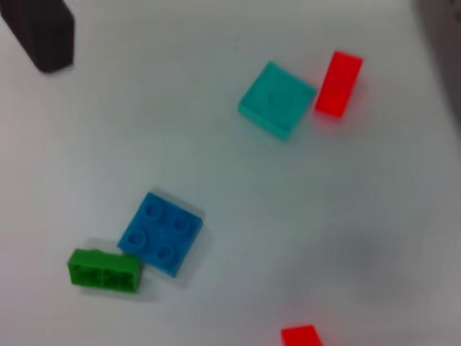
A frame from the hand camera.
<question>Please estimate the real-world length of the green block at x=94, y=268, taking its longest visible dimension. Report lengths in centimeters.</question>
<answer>around 3.2 centimeters</answer>
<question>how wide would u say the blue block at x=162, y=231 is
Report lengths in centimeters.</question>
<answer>around 3.1 centimeters</answer>
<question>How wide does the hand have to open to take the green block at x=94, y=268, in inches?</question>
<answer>around 0.7 inches</answer>
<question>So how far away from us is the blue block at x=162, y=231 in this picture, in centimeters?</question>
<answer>around 20.8 centimeters</answer>
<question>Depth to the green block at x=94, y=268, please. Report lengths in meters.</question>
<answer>around 0.205 meters</answer>
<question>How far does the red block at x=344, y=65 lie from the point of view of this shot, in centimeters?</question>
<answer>around 22.4 centimeters</answer>
